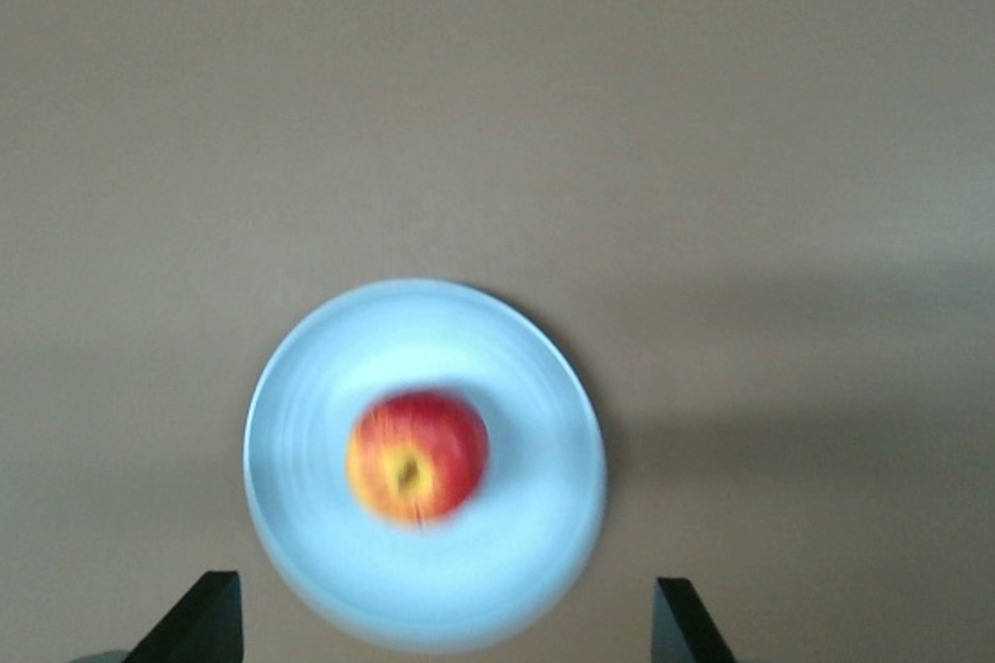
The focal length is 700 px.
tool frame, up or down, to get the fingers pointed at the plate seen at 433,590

down

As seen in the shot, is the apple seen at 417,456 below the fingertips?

no

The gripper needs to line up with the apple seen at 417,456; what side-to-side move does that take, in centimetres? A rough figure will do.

left by 3 centimetres

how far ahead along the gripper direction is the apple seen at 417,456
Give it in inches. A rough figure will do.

7 inches

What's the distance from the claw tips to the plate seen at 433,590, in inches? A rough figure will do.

10 inches

